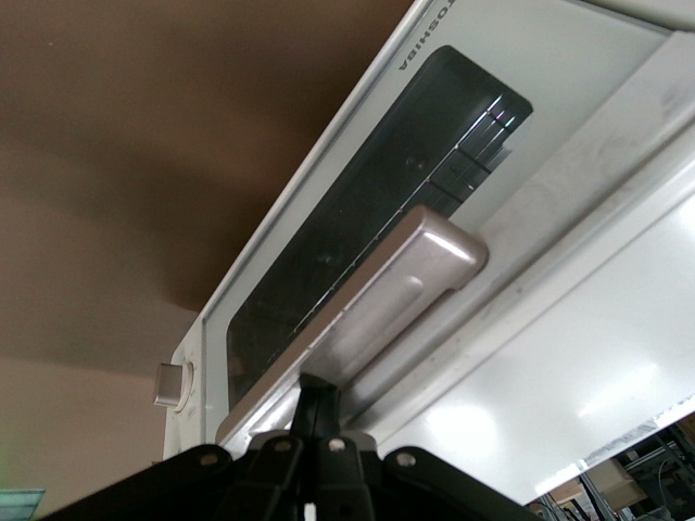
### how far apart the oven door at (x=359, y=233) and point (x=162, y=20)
6.2 inches

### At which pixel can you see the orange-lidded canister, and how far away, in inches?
I can't spot any orange-lidded canister.

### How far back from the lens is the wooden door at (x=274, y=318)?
There isn't a wooden door in this view.

